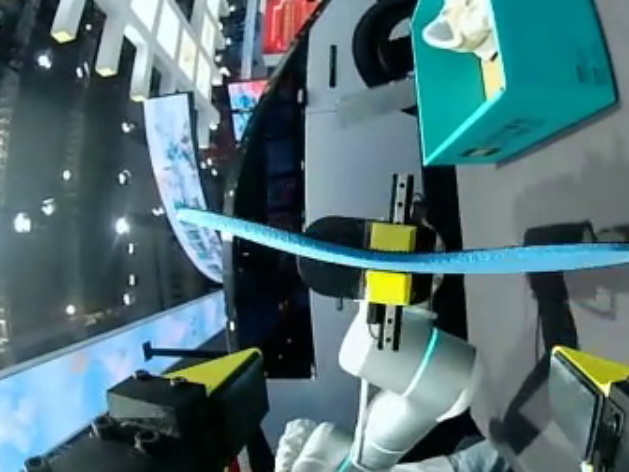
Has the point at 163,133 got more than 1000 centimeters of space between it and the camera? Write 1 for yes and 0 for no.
0
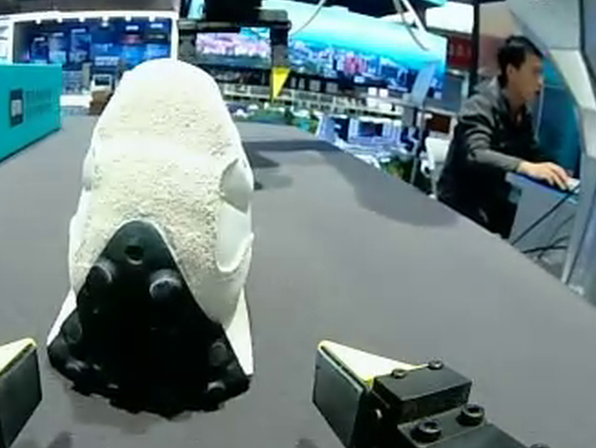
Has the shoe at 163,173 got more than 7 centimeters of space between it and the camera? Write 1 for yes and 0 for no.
1
